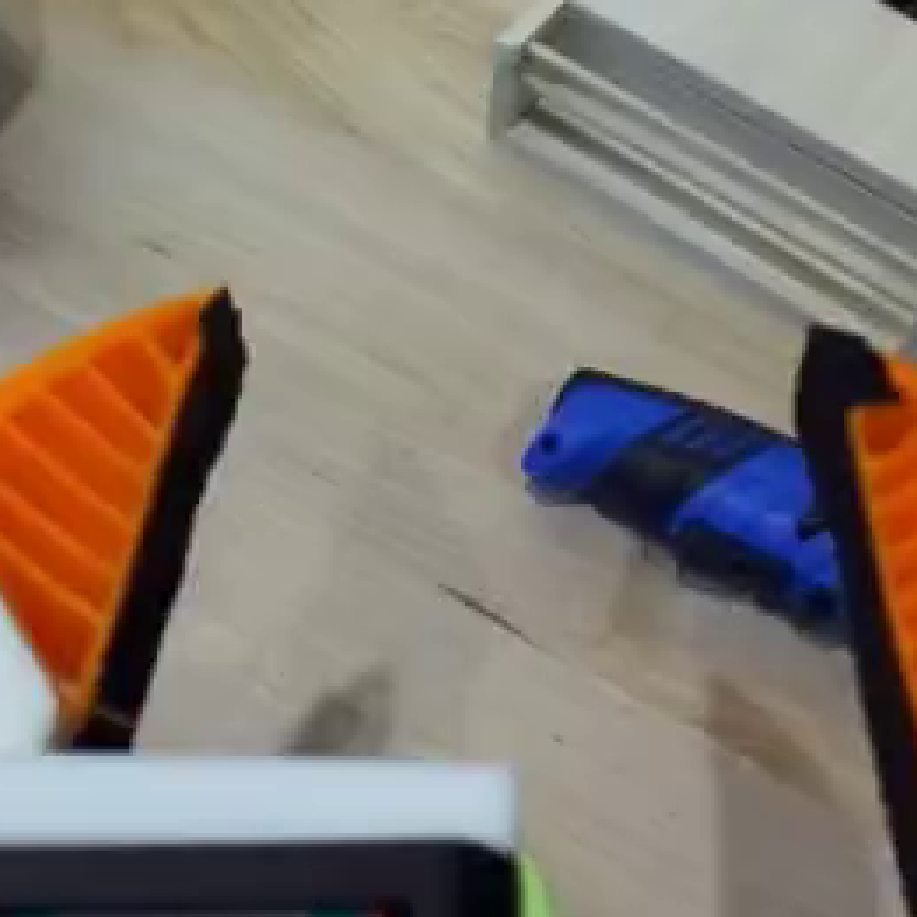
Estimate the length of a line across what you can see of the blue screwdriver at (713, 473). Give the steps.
Actual size ≈ 5.0 cm
Edge pixels: (675, 563), (738, 415)
Size in pixels = √((738 − 675)² + (563 − 415)²) = 161 px
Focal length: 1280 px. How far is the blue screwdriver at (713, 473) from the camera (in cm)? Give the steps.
Distance from the camera = focal length × actual size ÷ size in pixels = 1280 × 5.0 ÷ 161 = 39.8 cm
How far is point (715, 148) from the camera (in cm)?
47.1
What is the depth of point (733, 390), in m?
0.447
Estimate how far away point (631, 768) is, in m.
0.375
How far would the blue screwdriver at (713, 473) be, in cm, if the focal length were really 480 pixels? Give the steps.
Distance from the camera = focal length × actual size ÷ size in pixels = 480 × 5.0 ÷ 161 = 14.9 cm
